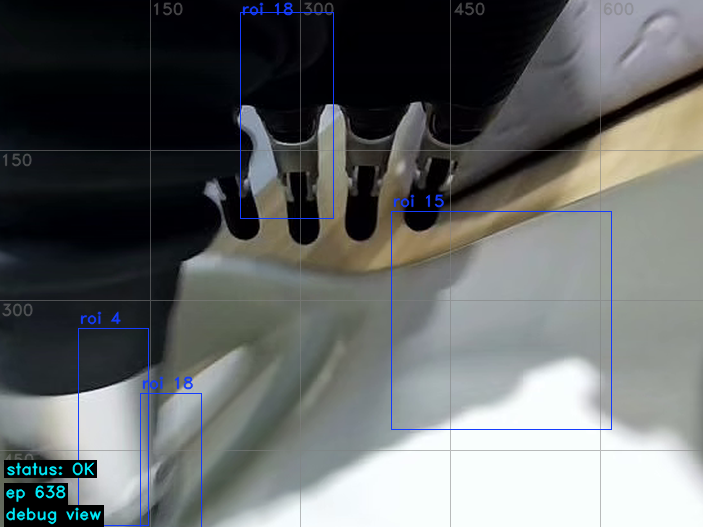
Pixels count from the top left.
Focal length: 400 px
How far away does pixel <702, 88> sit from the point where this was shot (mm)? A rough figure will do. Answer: Roughly 165 mm from the viewpoint.
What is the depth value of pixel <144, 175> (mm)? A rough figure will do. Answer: I'd estimate 51 mm.
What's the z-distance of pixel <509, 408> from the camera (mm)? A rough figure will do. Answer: Pixel <509, 408> sits about 100 mm away.
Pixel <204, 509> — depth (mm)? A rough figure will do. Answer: Estimated at 133 mm.
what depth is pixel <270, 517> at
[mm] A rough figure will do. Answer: I'd estimate 116 mm.
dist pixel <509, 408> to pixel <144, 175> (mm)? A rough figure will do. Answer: ~94 mm
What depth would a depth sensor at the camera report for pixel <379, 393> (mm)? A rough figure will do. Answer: 128 mm from the camera.
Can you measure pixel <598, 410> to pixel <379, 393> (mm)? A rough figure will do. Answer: Close to 61 mm.
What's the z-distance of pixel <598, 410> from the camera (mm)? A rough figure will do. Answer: The depth is 89 mm.
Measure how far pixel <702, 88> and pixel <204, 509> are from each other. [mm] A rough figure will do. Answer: I'd say 242 mm.
